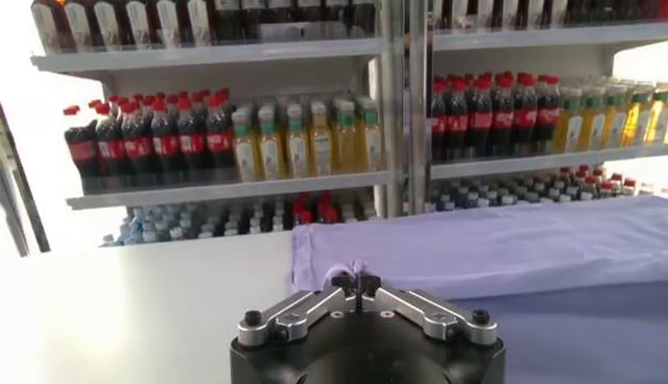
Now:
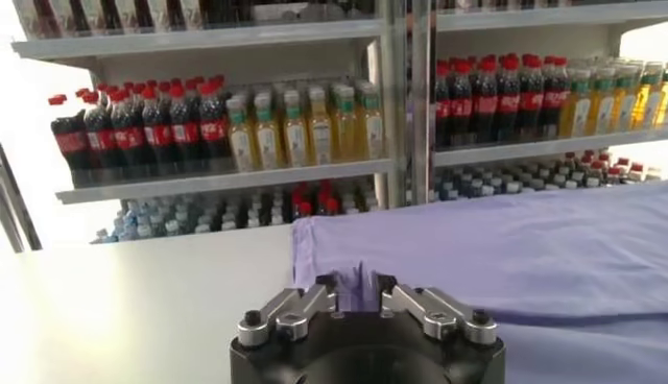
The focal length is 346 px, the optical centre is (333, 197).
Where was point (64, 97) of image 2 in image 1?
[77, 108]
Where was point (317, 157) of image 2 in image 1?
[318, 168]
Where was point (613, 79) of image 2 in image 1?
[603, 98]
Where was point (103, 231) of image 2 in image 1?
[110, 236]
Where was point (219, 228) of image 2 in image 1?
[222, 234]
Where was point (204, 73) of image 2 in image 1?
[210, 86]
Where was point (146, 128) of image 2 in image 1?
[155, 139]
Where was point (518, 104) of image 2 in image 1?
[512, 120]
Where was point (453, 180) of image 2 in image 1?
[450, 192]
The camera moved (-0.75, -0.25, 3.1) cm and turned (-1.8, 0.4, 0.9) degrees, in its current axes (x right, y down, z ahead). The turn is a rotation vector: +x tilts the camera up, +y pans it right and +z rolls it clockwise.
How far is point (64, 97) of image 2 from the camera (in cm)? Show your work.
Same point in image 1: (77, 108)
Lens distortion: small
Corrected for the turn = (77, 108) rotated by (1.8, -0.4, -0.9) degrees = (70, 100)
Parallax in x = 70 − 64 = 6 px, too small to triangulate
Estimated depth ≈ 87.4 cm
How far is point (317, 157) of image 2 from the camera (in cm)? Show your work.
Same point in image 1: (318, 168)
Lens distortion: small
Corrected for the turn = (318, 168) rotated by (1.8, -0.4, -0.9) degrees = (315, 157)
Parallax in x = 315 − 317 = -2 px, too small to triangulate
Estimated depth ≈ 94.7 cm
